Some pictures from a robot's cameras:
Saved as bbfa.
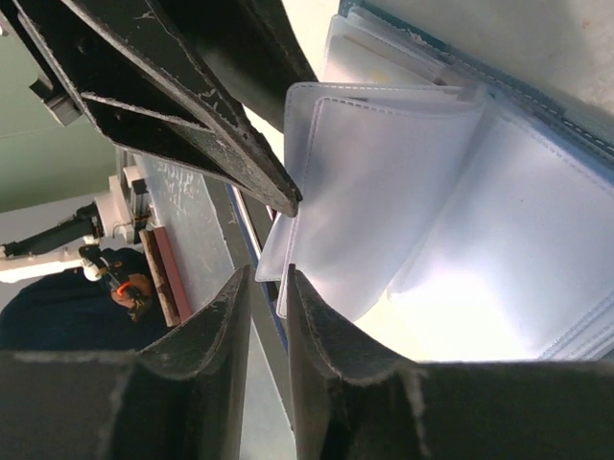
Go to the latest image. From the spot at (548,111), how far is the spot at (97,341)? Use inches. around 44.6 inches
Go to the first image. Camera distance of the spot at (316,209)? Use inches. around 5.5 inches
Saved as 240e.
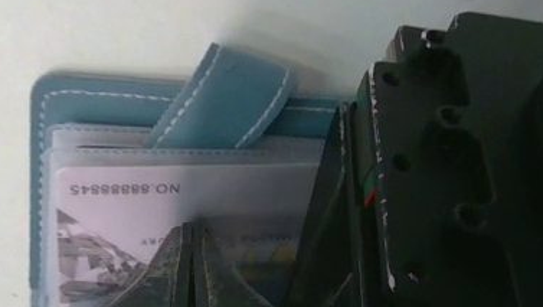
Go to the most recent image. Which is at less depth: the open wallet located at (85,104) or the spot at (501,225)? the spot at (501,225)
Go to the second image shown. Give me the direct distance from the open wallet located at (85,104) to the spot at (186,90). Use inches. around 1.0 inches
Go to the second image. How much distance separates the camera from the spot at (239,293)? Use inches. around 3.9 inches
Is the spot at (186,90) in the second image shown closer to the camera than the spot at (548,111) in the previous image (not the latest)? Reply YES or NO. NO
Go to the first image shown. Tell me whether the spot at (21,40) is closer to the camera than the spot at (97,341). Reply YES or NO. YES
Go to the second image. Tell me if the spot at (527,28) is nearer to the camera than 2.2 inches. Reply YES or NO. NO
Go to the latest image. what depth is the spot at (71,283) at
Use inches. around 5.7 inches
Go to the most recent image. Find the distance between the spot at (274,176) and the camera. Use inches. around 5.8 inches
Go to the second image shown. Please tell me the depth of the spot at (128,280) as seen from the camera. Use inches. around 5.8 inches
